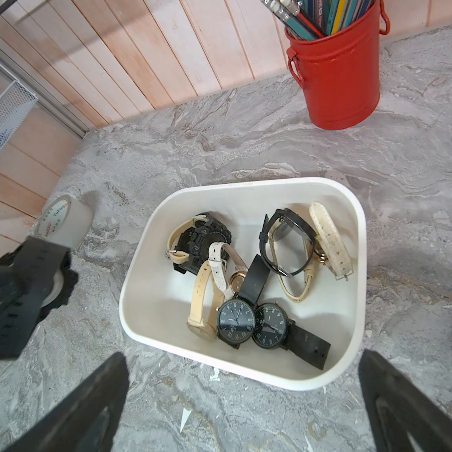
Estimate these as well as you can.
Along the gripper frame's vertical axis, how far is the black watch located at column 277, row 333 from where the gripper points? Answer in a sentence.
In the gripper's frame, the vertical correction needed to align with the black watch located at column 277, row 333 is 110 mm down.
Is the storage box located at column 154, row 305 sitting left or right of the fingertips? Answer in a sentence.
From the hand's current position, the storage box is to the left.
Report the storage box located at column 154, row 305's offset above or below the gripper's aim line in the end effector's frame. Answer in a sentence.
In the tool frame, the vertical correction needed to align with the storage box located at column 154, row 305 is 131 mm down.
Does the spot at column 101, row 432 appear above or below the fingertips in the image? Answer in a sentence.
The spot at column 101, row 432 appears below the fingertips in the image.
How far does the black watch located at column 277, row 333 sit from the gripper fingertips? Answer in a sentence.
The distance separating the black watch located at column 277, row 333 from the fingertips is 160 mm.
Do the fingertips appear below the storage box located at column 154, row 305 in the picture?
Yes.
